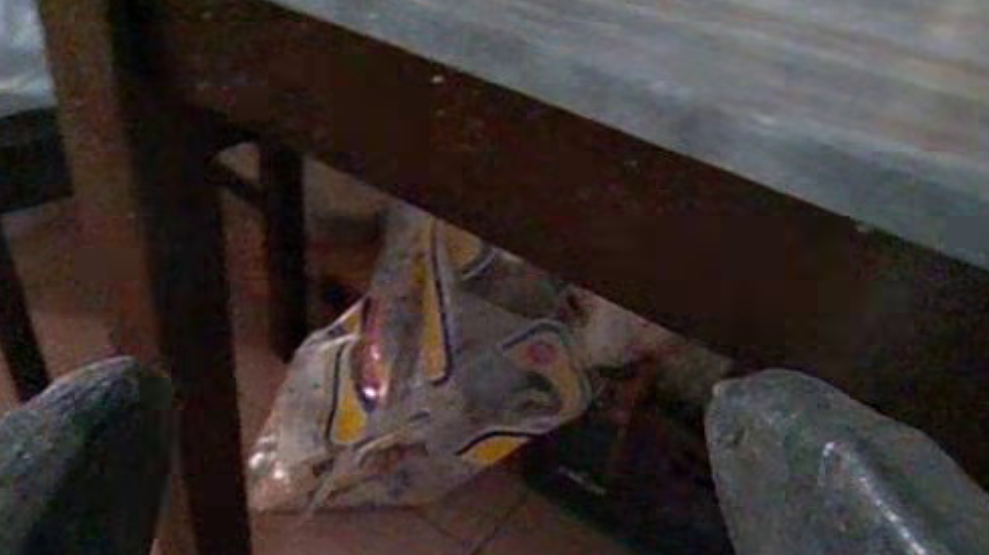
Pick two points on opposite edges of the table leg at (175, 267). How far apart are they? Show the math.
Real size ≈ 8.0 cm
Endpoints: (103, 282), (223, 258)
Size in the image = √((223 - 103)² + (282 - 258)²) = 122 px
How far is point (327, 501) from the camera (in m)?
0.950
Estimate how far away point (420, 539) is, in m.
0.960
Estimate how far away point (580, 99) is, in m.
0.226
